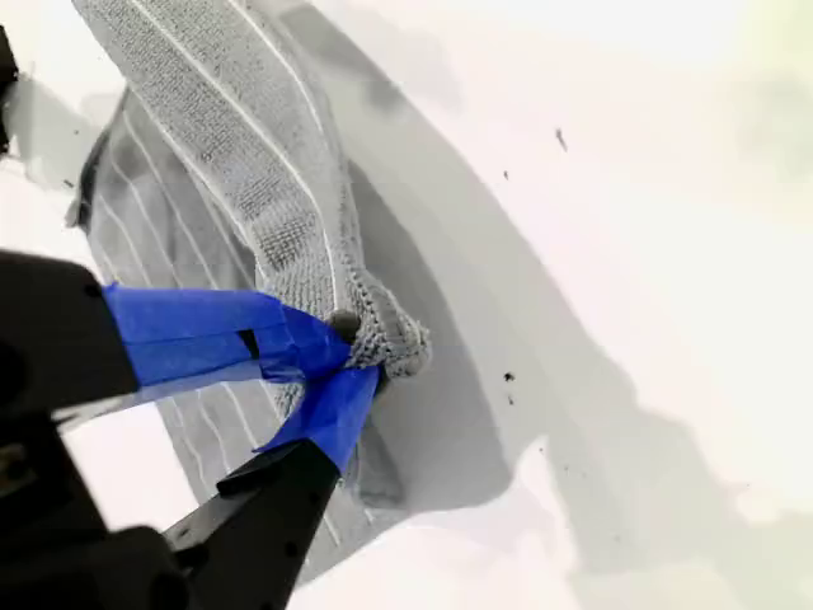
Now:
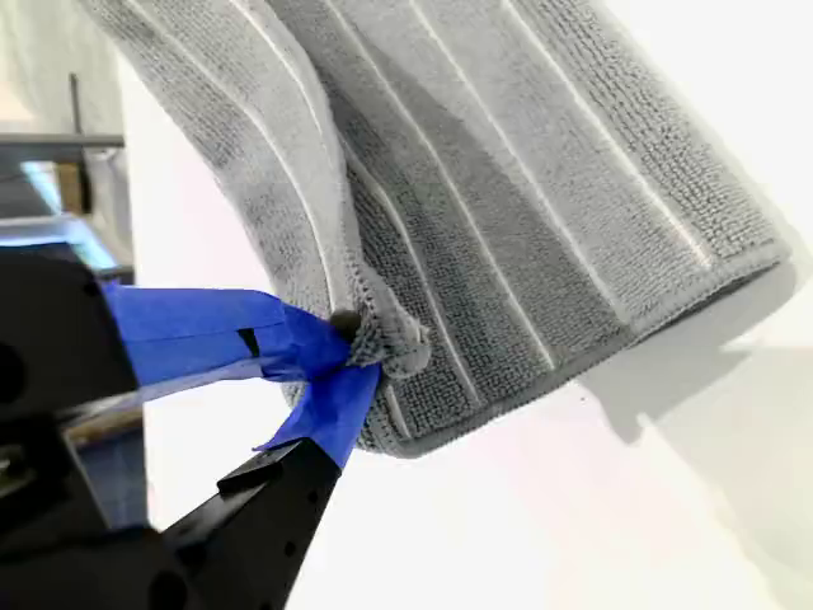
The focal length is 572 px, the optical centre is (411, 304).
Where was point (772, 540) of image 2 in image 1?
out of view
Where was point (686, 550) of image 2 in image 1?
out of view
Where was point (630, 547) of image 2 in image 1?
out of view
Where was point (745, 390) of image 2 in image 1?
out of view
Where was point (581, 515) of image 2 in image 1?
out of view
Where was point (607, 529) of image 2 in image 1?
out of view
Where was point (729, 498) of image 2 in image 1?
out of view
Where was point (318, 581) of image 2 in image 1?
out of view
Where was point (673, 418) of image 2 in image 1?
out of view
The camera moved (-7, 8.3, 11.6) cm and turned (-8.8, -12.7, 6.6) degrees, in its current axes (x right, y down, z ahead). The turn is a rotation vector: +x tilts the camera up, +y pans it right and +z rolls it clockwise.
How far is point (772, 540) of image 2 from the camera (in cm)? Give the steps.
Match in image 1: out of view, so can't triangulate
Estimated depth ≈ 16.4 cm
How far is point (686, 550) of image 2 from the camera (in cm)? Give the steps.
Match in image 1: out of view, so can't triangulate
Estimated depth ≈ 18.4 cm
